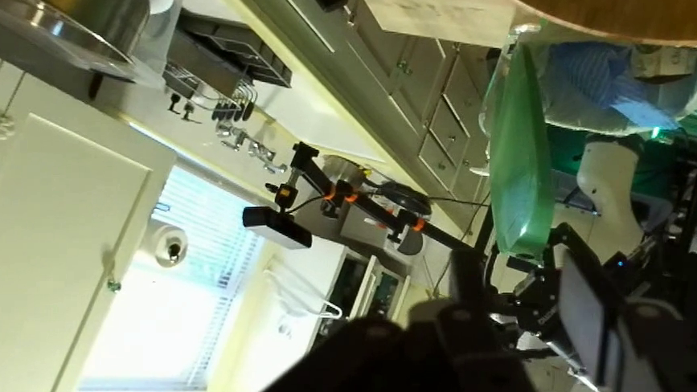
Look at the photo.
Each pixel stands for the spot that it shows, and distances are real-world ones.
The point at x=260, y=143 and the point at x=309, y=296 are 0.77 m apart.
The point at x=160, y=210 is at a depth of 2.21 m.
Of the pair the point at x=309, y=296 and the point at x=260, y=143, the one farther out is the point at x=309, y=296.
From where the picture was taken, the point at x=692, y=279 is about 1.35 m away.
